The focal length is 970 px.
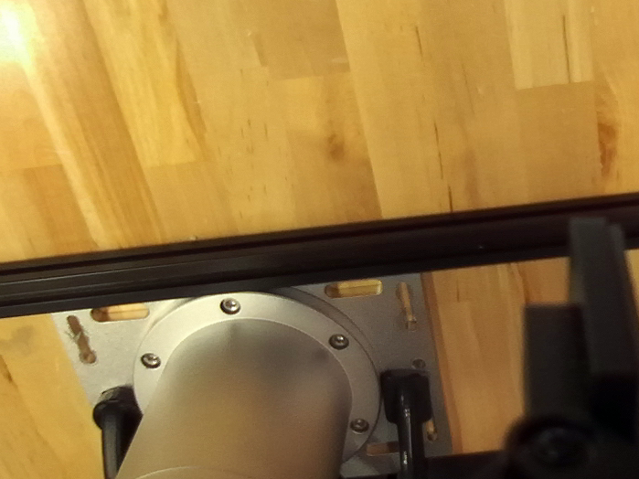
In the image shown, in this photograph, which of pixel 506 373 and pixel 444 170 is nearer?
pixel 444 170

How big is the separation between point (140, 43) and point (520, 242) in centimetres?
19.1

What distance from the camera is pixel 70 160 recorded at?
18.83 inches

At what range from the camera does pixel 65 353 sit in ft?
1.751

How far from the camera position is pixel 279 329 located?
47.9 cm

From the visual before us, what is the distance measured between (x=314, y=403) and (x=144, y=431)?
0.240ft

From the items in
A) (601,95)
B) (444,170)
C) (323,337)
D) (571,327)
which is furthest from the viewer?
(323,337)

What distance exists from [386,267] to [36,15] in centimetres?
18.6

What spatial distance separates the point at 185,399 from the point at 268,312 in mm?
68

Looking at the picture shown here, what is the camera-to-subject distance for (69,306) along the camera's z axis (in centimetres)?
50.2

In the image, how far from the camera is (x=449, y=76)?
0.429 metres

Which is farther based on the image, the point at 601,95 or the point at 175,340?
the point at 175,340

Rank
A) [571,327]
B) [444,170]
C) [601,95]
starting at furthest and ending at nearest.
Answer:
1. [444,170]
2. [601,95]
3. [571,327]

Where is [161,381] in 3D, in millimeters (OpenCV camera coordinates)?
(-73, 67, 477)

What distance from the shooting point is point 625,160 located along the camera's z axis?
0.437 meters

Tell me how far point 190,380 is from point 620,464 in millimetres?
371

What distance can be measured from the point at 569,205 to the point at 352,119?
110 millimetres

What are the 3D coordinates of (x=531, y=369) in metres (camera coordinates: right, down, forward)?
(0.027, 0.016, 0.120)

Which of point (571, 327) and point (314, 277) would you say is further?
point (314, 277)

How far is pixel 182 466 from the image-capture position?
0.400m

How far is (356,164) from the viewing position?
458mm

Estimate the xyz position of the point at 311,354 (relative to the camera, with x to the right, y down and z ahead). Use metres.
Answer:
(-0.003, 0.055, 0.471)

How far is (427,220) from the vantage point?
46.7 centimetres
